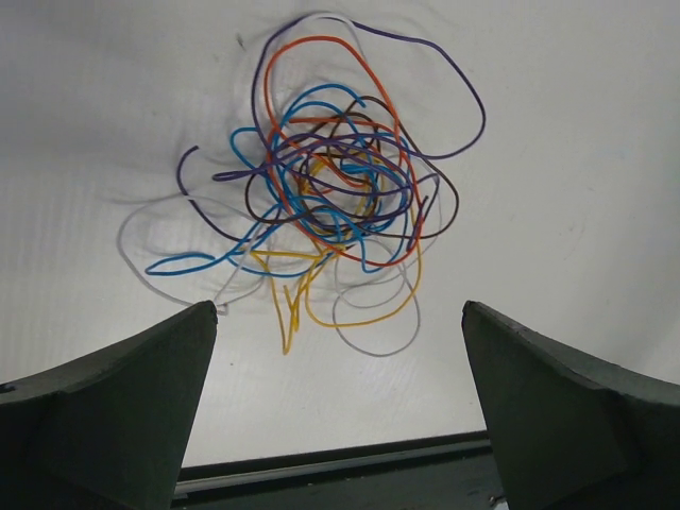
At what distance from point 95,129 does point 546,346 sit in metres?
0.188

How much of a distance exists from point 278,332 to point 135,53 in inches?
6.63

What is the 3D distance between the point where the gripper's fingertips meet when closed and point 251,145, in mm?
103

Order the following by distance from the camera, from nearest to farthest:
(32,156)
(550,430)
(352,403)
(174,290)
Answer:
(550,430), (32,156), (174,290), (352,403)

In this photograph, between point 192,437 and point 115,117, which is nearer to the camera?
point 115,117

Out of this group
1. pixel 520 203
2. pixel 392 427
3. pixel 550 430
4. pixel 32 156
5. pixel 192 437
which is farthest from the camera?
pixel 392 427

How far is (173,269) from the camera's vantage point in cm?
21.8

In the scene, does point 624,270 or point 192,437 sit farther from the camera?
point 624,270

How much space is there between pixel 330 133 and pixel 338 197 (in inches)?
1.42

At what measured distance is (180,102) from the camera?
184 mm

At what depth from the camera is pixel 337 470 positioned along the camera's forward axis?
1.198 feet

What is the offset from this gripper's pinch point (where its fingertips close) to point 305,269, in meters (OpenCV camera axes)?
(-0.021, -0.013, 0.103)

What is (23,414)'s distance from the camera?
60 mm

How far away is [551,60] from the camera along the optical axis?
262 millimetres

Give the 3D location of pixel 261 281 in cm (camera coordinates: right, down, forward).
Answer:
(-4.7, 1.1, 24.3)

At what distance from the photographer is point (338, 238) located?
0.806 ft

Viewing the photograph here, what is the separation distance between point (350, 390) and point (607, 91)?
0.289 metres

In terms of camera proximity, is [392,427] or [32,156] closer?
[32,156]

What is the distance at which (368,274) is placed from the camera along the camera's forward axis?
0.907 feet

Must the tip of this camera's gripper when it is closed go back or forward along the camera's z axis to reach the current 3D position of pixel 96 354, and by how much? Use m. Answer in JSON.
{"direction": "back", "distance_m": 0.055}

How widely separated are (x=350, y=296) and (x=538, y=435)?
192 millimetres

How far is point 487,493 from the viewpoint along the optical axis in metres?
0.514

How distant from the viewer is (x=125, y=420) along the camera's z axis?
0.088 metres

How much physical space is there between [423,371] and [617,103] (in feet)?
0.833

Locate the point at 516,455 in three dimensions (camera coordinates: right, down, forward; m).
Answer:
(0.044, 0.048, 0.103)

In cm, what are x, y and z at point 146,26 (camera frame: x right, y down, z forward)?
(-7.9, -9.5, 16.6)

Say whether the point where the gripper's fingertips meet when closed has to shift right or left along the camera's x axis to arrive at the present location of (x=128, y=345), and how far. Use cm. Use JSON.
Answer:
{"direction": "left", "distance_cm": 5.0}
